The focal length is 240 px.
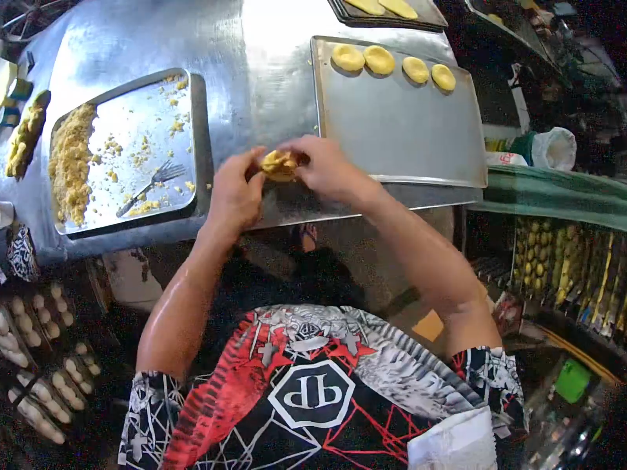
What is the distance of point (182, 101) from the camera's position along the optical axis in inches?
14.35

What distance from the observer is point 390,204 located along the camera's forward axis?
33.0 cm

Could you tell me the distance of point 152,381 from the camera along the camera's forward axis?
0.703 feet

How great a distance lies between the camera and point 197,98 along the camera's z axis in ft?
1.182

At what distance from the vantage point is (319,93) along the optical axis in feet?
1.362

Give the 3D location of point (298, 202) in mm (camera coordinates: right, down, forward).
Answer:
(-27, -59, 433)

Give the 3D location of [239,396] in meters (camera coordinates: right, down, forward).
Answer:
(-0.070, 0.162, 0.192)

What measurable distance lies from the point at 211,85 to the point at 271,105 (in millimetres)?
130

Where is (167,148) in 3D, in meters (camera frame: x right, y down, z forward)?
(-0.272, -0.169, 0.374)

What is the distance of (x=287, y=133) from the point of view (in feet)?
1.366

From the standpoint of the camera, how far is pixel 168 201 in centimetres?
39.1

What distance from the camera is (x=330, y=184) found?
0.328 meters

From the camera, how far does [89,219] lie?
0.353 meters
